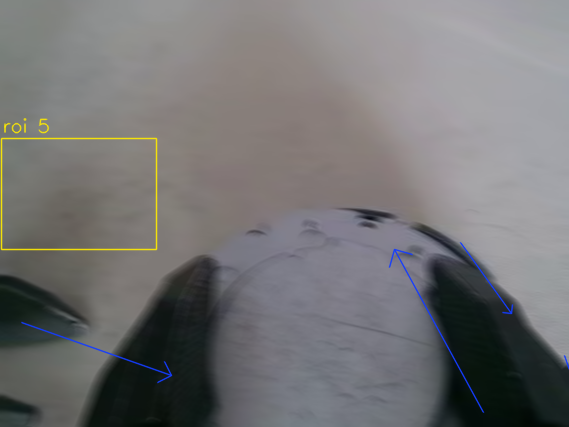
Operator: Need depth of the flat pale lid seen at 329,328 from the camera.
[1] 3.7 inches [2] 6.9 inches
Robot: [1] 3.7 inches
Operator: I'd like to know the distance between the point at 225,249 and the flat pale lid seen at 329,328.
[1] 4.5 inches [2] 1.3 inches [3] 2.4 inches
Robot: [2] 1.3 inches
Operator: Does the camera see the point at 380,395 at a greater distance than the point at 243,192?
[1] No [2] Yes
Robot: [1] No
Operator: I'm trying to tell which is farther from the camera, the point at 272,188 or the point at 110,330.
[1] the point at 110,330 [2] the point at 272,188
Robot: [2] the point at 272,188
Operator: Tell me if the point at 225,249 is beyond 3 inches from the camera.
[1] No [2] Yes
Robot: [2] Yes
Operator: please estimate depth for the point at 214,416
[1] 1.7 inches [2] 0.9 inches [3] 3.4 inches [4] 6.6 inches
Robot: [3] 3.4 inches
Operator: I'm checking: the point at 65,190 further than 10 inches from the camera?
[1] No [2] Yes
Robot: [1] No
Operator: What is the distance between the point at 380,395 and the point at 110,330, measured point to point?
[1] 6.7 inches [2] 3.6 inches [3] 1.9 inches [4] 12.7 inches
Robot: [2] 3.6 inches
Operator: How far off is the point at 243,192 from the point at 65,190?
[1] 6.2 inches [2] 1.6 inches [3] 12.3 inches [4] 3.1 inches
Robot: [4] 3.1 inches
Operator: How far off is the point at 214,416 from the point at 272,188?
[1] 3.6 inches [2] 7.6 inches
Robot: [1] 3.6 inches
